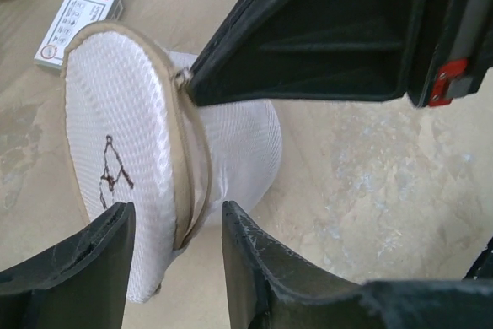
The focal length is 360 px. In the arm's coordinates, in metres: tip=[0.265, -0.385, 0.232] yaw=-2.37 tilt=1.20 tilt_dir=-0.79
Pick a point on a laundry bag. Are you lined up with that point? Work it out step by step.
Laundry bag: pixel (171, 157)
Going straight down, the gripper lands at: (177, 208)
Offset right in the picture ≈ -0.002 m
Offset up in the picture ≈ 0.019 m
Picture right, in the arm's axes = (cos(yaw), sin(yaw)) = (cos(-2.37), sin(-2.37)) = (-0.717, -0.697)
Picture up, in the arm's axes = (-sin(yaw), cos(yaw)) = (0.697, -0.717)
Move = offset right × picture right + offset up × picture up = -0.002 × (-0.717, -0.697) + 0.019 × (0.697, -0.717) = (0.015, -0.012) m
Target = tip + move = (0.265, -0.385) + (0.015, -0.012) = (0.280, -0.397) m
Distance to move = √(0.015² + (-0.012)²) = 0.019 m
Lined up (within 0.02 m)? 0.019 < 0.02, so yes
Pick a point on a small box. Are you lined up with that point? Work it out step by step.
Small box: pixel (92, 3)
Going straight down, the gripper lands at: (177, 208)
Offset right in the picture ≈ -0.110 m
Offset up in the picture ≈ 0.259 m
Picture right, in the arm's axes = (cos(yaw), sin(yaw)) = (cos(-2.37), sin(-2.37)) = (-0.717, -0.697)
Picture up, in the arm's axes = (-sin(yaw), cos(yaw)) = (0.697, -0.717)
Move = offset right × picture right + offset up × picture up = -0.110 × (-0.717, -0.697) + 0.259 × (0.697, -0.717) = (0.259, -0.109) m
Target = tip + move = (0.265, -0.385) + (0.259, -0.109) = (0.524, -0.494) m
Distance to move = √(0.259² + (-0.109)²) = 0.281 m
Lined up (within 0.02 m)? 0.281 ≥ 0.02, so no
